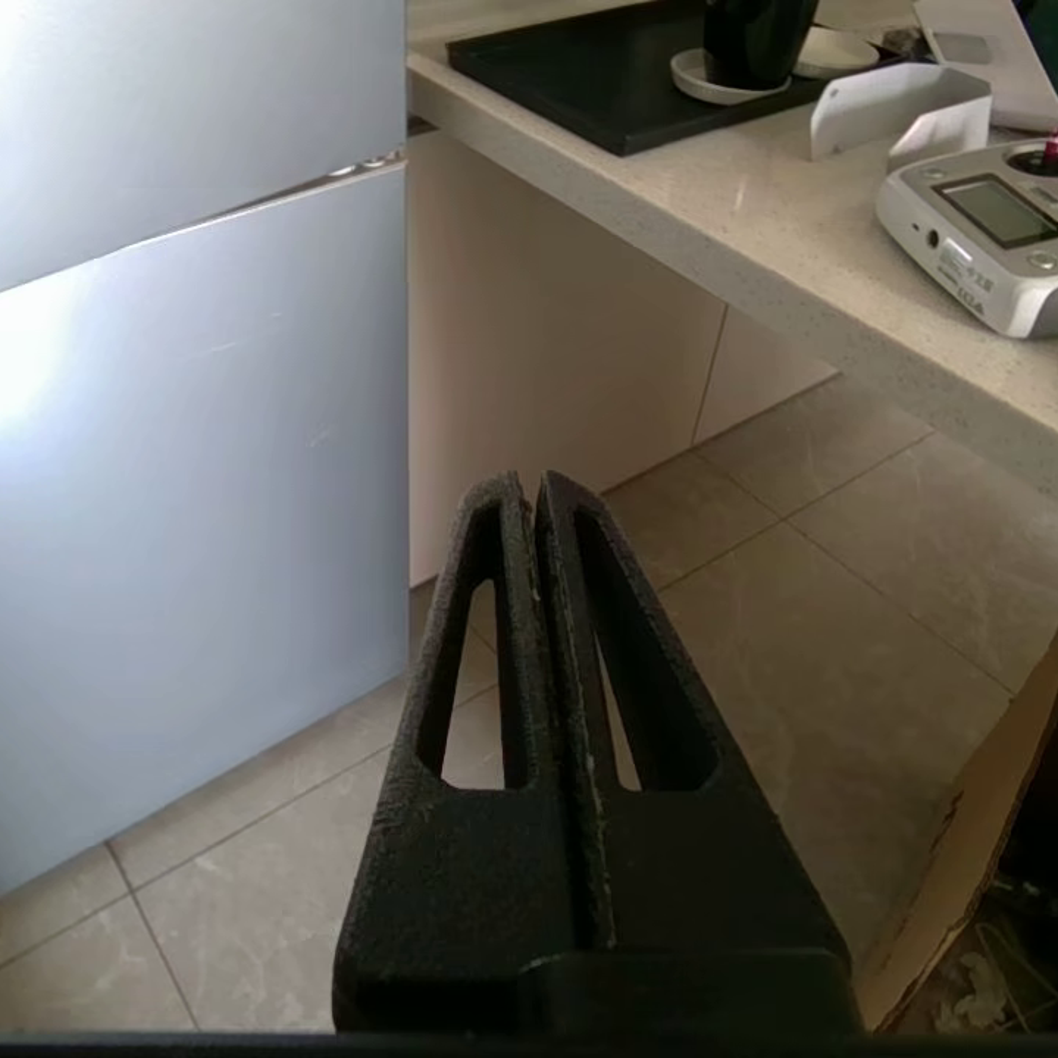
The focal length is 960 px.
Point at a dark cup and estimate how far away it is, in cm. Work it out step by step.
Location: (757, 49)
Edge pixels: (704, 45), (803, 45)
Apparent size = 803 − 704 = 99 px
Real size ≈ 7.9 cm
Depth = focal length × real size ÷ apparent size = 960 × 7.9 ÷ 99 = 76.6 cm
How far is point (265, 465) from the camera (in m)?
0.976
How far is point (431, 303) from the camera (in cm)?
110.4
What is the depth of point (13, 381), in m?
0.766
